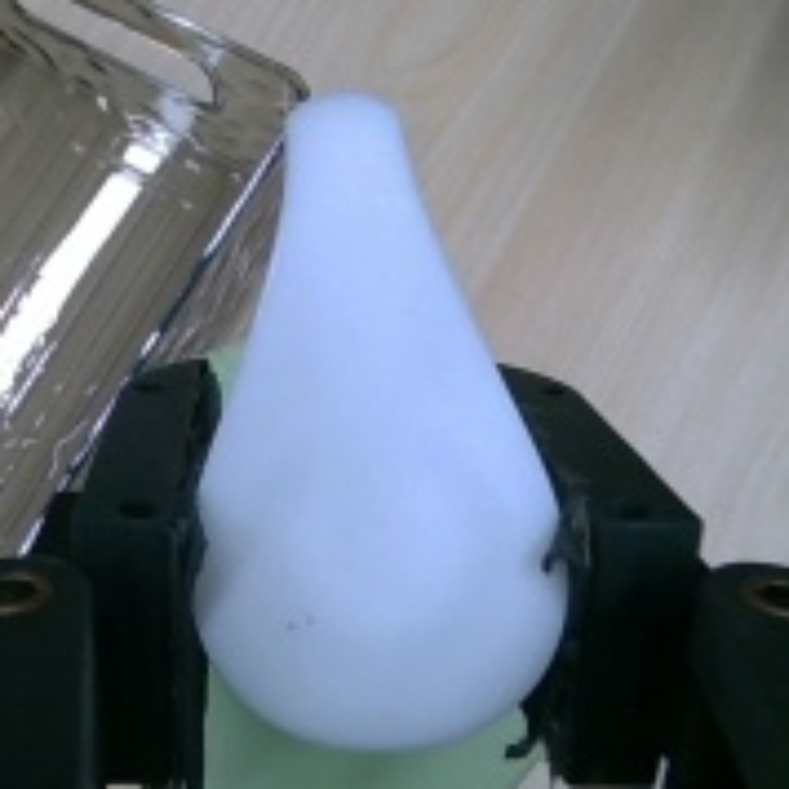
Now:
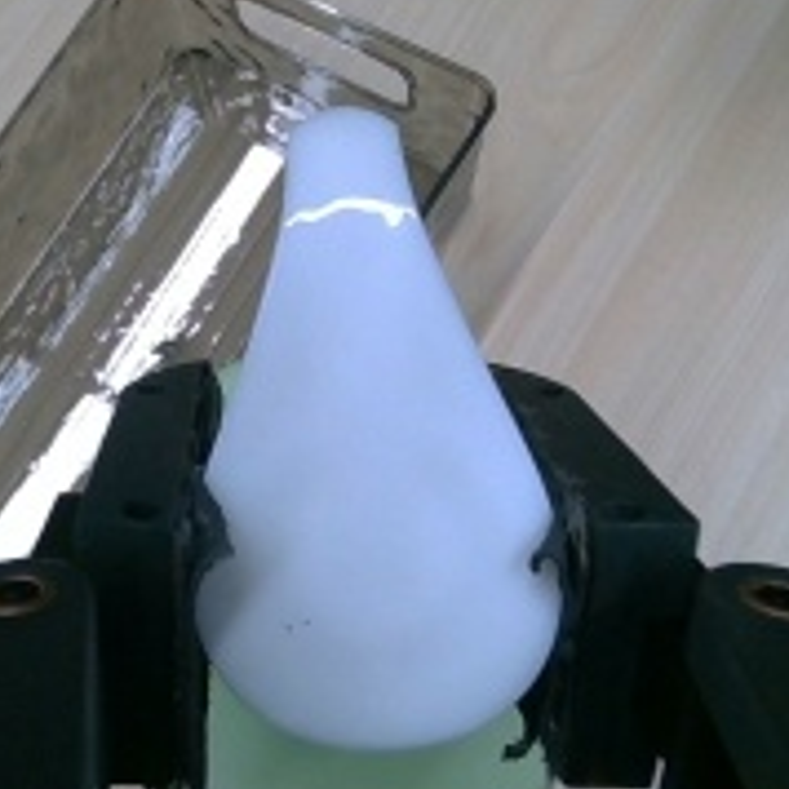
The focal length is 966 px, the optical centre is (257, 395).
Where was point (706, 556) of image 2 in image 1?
hidden
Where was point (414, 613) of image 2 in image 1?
moved
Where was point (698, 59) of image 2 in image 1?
[554, 54]
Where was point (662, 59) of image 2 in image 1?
[515, 54]
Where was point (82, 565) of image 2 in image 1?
on the gripper
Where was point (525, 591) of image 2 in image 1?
moved
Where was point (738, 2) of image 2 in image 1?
out of view
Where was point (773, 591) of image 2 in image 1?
on the gripper
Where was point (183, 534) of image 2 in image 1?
on the gripper
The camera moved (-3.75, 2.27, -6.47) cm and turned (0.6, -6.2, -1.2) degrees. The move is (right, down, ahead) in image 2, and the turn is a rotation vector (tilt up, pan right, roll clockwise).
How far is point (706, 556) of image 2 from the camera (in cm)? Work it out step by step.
Same point in image 1: hidden, so can't triangulate
Depth by eye ≈ 36.6 cm
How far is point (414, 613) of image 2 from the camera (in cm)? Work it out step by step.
Same point in image 1: it moved, so can't triangulate
Depth by eye ≈ 8.2 cm
